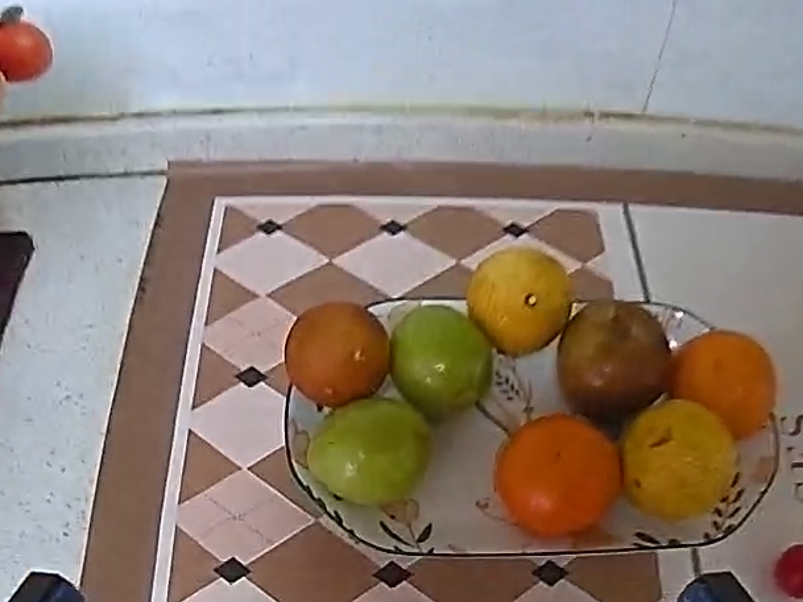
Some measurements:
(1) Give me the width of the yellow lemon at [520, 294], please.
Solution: about 55 millimeters
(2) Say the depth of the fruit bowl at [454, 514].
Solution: about 417 millimeters
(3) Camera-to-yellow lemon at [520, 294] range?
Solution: about 417 millimeters
